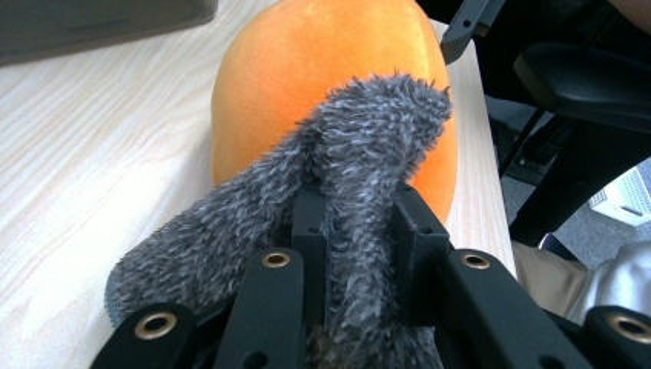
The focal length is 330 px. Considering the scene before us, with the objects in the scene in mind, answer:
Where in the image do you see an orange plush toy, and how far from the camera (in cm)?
[307,76], 13.4 cm

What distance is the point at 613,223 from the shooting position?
1.289 metres

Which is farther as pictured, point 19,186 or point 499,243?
point 499,243

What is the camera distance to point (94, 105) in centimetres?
22.2

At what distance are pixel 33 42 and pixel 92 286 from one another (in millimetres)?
179

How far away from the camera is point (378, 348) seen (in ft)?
0.246

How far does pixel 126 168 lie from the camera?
7.86 inches

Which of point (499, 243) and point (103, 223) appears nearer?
point (103, 223)

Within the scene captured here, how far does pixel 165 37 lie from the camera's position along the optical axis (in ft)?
0.916

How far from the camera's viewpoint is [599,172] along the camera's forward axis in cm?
39.9

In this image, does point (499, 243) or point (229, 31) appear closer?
point (499, 243)

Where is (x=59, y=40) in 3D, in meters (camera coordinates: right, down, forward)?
(-0.186, -0.100, 0.231)

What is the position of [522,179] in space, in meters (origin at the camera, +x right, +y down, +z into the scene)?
(0.766, -0.021, 1.287)

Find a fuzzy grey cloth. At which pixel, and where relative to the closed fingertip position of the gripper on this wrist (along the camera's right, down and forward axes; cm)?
[369,139], offset (0.3, -2.0, -2.0)

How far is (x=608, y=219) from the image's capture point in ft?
4.257

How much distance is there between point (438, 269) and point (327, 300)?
2.6 cm

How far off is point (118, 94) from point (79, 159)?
60 millimetres

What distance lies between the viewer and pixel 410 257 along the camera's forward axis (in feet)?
0.251
